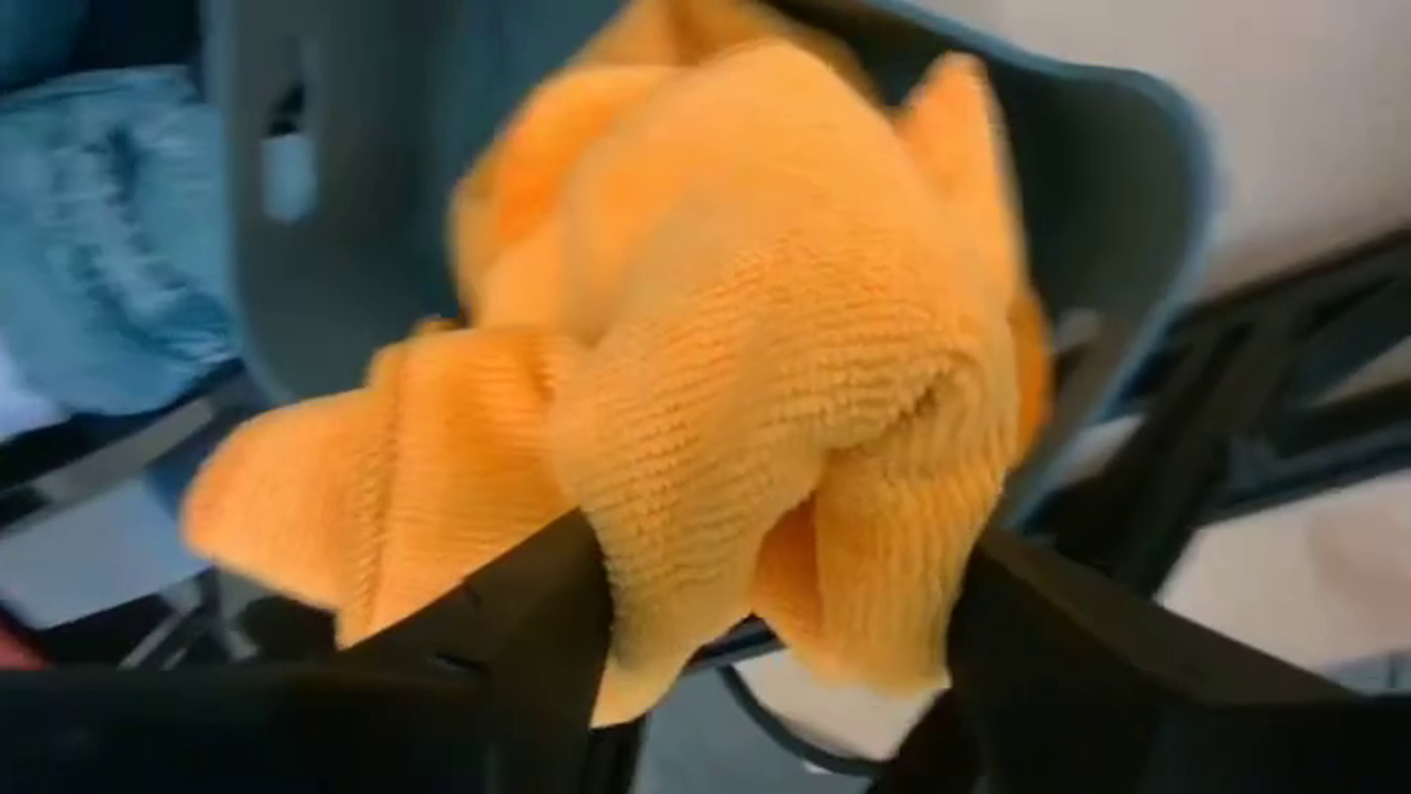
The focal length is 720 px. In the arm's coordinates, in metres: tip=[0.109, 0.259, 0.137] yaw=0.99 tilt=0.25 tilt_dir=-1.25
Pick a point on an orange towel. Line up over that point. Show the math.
Orange towel: pixel (750, 477)
Where the gripper would land: (778, 521)
Error right in the image ≈ -0.003 m
Error up in the image ≈ 0.023 m
Image right, in the arm's axes = (cos(yaw), sin(yaw)) = (cos(0.99), sin(0.99)) = (0.549, 0.836)
Image up, in the arm's axes = (-sin(yaw), cos(yaw)) = (-0.836, 0.549)
Move = error right * image right + error up * image up = -0.003 * (0.549, 0.836) + 0.023 * (-0.836, 0.549) = (-0.021, 0.010) m
New position = tip + move = (0.109, 0.259) + (-0.021, 0.010) = (0.088, 0.269) m
Distance to move = sqrt((-0.021)^2 + 0.010^2) = 0.023 m
Already lined up (within 0.02 m)? 0.023 >= 0.02, so no
